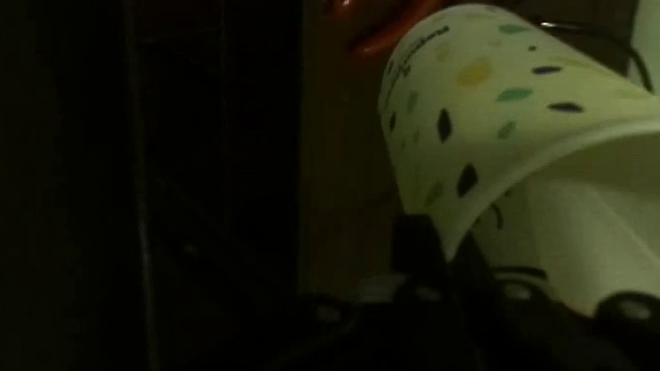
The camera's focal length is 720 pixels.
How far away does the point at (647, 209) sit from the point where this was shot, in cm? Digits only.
19.5
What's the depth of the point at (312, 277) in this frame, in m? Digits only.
0.416
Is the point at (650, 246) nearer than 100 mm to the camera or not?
no
